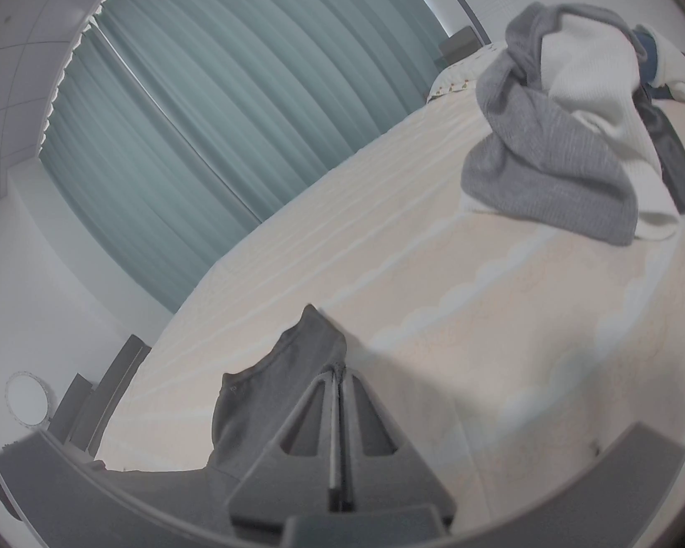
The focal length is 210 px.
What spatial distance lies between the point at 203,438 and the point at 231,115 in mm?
1525

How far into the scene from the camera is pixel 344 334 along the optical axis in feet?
0.583

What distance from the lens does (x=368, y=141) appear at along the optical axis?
116.2cm

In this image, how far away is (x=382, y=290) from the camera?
188 millimetres

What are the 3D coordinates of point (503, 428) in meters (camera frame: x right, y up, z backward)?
(0.073, -0.071, -0.072)

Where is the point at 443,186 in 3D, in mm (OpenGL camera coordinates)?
(125, 106, -239)

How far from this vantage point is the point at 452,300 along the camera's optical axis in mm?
138

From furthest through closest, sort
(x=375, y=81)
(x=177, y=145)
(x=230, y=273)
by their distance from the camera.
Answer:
(x=177, y=145)
(x=375, y=81)
(x=230, y=273)

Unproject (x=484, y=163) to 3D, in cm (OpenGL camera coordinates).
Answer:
(13.0, 9.8, -16.0)

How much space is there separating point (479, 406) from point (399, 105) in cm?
145.7

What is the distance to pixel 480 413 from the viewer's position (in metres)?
0.084

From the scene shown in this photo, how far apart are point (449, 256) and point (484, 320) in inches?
2.58

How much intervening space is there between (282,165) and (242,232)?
0.582 metres

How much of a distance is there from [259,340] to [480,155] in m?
0.317

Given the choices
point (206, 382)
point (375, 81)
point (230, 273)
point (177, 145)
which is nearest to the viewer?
point (206, 382)

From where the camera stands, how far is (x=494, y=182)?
0.495 feet

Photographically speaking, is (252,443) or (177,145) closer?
(252,443)

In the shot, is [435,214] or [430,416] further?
[435,214]

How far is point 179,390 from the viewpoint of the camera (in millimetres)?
297

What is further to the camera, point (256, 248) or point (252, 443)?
point (256, 248)

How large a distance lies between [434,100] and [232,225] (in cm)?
147.2

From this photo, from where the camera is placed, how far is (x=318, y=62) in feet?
2.915

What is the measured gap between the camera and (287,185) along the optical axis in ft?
4.260
